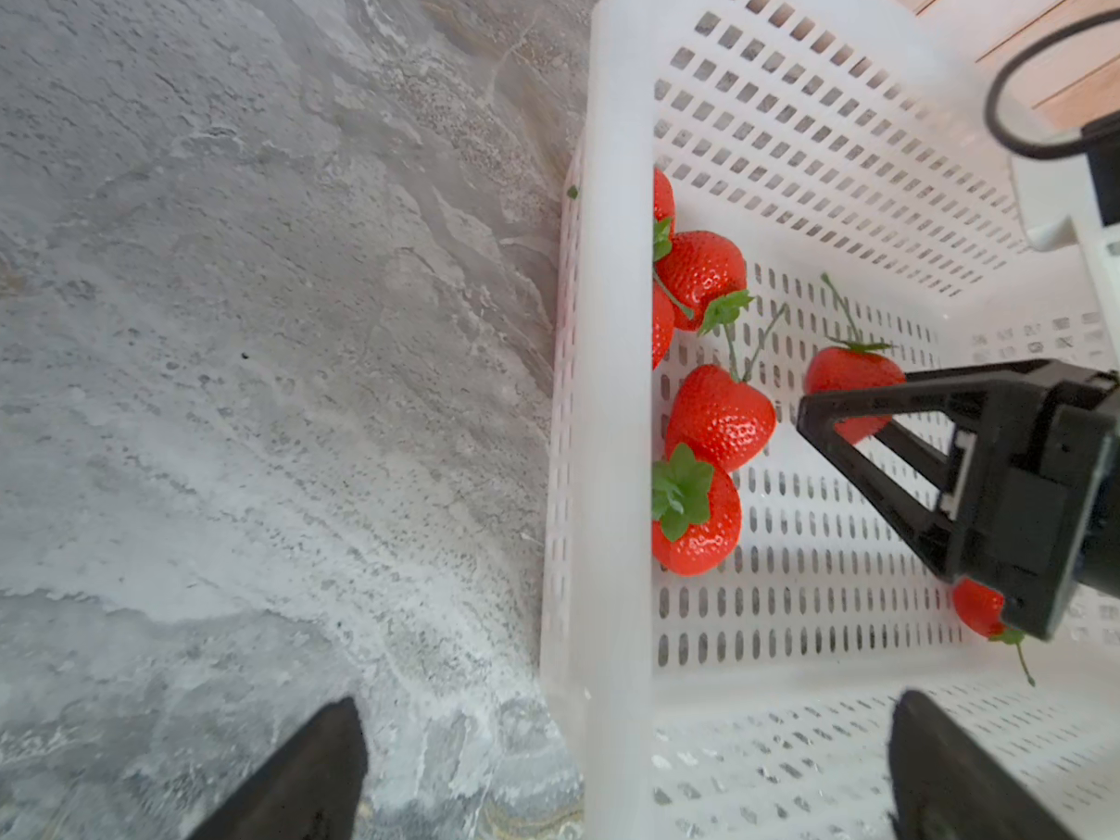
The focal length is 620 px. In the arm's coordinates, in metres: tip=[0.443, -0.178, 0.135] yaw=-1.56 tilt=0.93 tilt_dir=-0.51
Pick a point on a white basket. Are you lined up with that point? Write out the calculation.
White basket: at (773, 81)
Going straight down, the gripper lands at: (409, 651)
Gap right in the picture ≈ 0.092 m
Gap up in the picture ≈ 0.183 m
Picture right, in the arm's axes = (cos(yaw), sin(yaw)) = (cos(-1.56), sin(-1.56)) = (0.011, -1.000)
Picture up, in the arm's axes = (-sin(yaw), cos(yaw)) = (1.000, 0.011)
Move = gap right × picture right + gap up × picture up = 0.092 × (0.011, -1.000) + 0.183 × (1.000, 0.011) = (0.184, -0.090) m
Target = tip + move = (0.443, -0.178) + (0.184, -0.090) = (0.627, -0.268) m
Distance to move = √(0.184² + (-0.090)²) = 0.205 m
Lined up (within 0.02 m)? 0.205 ≥ 0.02, so no
